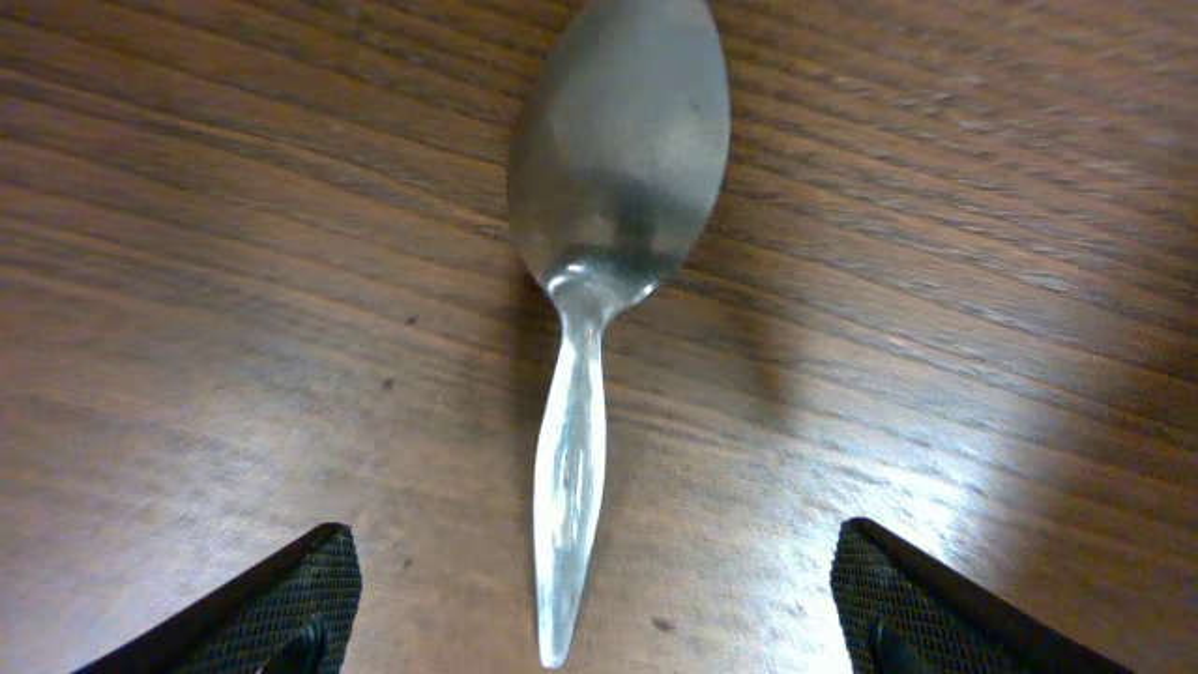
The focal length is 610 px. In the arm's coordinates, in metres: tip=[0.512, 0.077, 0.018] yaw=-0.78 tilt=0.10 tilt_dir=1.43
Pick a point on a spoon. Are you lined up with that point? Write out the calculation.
Spoon: at (618, 161)
Spot straight below the gripper: (600, 499)
Error right in the picture ~ 0.003 m
Error up in the picture ~ 0.059 m
Picture right, in the arm's axes = (cos(yaw), sin(yaw)) = (cos(-0.78), sin(-0.78)) = (0.711, -0.703)
Picture up, in the arm's axes = (-sin(yaw), cos(yaw)) = (0.703, 0.711)
Move = error right * picture right + error up * picture up = 0.003 * (0.711, -0.703) + 0.059 * (0.703, 0.711) = (0.044, 0.040) m
Target = tip + move = (0.512, 0.077) + (0.044, 0.040) = (0.556, 0.117) m
Length of the move = sqrt(0.044**2 + 0.040**2) = 0.059 m
Lined up (within 0.02 m)? 0.059 >= 0.02, so no
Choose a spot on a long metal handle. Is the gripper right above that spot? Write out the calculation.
Long metal handle: at (571, 446)
Spot straight below the gripper: (600, 499)
Error right in the picture ~ -0.004 m
Error up in the picture ~ 0.013 m
Picture right, in the arm's axes = (cos(yaw), sin(yaw)) = (cos(-0.78), sin(-0.78)) = (0.711, -0.703)
Picture up, in the arm's axes = (-sin(yaw), cos(yaw)) = (0.703, 0.711)
Move = error right * picture right + error up * picture up = -0.004 * (0.711, -0.703) + 0.013 * (0.703, 0.711) = (0.006, 0.012) m
Target = tip + move = (0.512, 0.077) + (0.006, 0.012) = (0.518, 0.089) m
Length of the move = sqrt(0.006**2 + 0.012**2) = 0.013 m
Lined up (within 0.02 m)? 0.013 < 0.02, so yes
